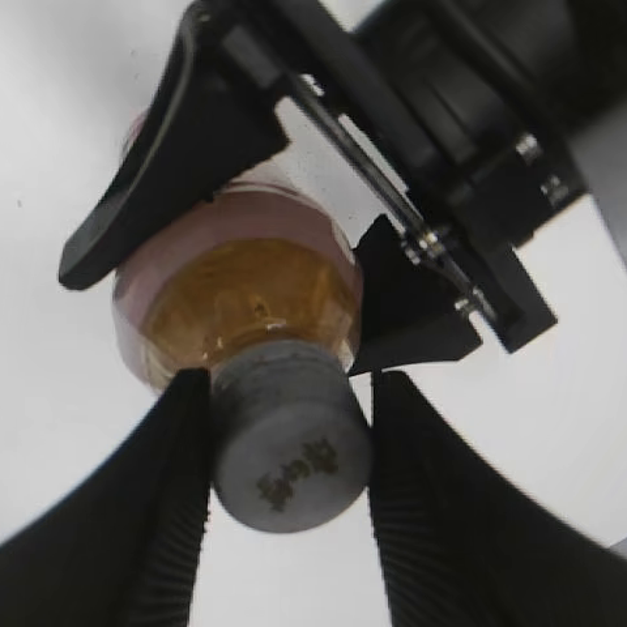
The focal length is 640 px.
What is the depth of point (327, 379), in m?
0.112
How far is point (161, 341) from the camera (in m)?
0.136
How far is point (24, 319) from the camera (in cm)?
31.3
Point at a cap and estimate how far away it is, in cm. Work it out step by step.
Pixel: (289, 450)
Endpoints: (291, 340), (291, 532)
Apparent span = 532 - 340 = 192 px
Actual span: about 3.4 cm
Distance from the camera = focal length * actual span / apparent span = 640 * 3.4 / 192 = 11.3 cm
